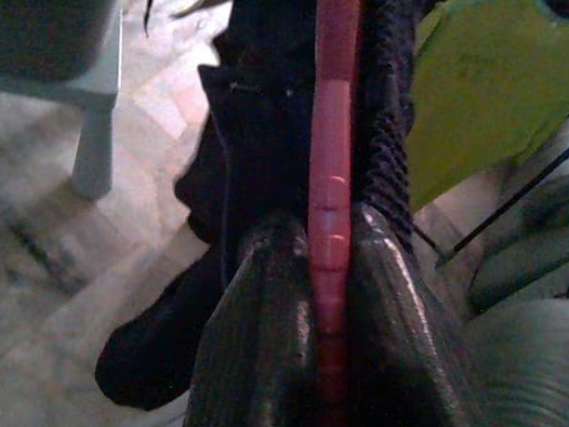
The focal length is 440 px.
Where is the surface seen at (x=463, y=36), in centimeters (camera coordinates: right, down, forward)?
(21.5, -21.4, 51.2)

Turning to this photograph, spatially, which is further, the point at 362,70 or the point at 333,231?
the point at 362,70

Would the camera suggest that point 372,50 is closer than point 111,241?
Yes

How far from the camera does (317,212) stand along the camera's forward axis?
0.242 ft

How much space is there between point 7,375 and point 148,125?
1.995 feet

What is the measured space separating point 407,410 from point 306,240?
0.098ft

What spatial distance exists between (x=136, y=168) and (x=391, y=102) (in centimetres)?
94.4

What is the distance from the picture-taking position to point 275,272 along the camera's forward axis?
0.217 feet

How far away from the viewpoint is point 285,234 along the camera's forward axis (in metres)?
0.074

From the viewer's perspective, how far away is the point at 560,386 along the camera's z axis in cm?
59.9

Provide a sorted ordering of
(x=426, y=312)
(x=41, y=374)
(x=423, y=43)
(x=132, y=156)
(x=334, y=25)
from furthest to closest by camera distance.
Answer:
(x=132, y=156), (x=41, y=374), (x=423, y=43), (x=334, y=25), (x=426, y=312)

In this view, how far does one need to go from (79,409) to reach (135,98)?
71.6cm

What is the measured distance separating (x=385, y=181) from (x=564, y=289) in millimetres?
831

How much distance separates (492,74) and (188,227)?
0.655 meters

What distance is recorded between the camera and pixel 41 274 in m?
0.773

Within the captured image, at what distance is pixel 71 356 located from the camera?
72.8cm

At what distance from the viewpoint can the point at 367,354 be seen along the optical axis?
0.196 ft

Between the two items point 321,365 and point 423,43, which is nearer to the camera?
point 321,365

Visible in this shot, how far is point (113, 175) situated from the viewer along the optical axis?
87.2 cm

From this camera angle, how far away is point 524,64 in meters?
0.586

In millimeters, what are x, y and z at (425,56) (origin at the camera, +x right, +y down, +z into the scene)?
(172, -192, 522)

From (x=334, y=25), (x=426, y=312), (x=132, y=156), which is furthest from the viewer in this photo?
(x=132, y=156)

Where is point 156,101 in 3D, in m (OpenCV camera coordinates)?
(-0.335, -0.293, 1.106)
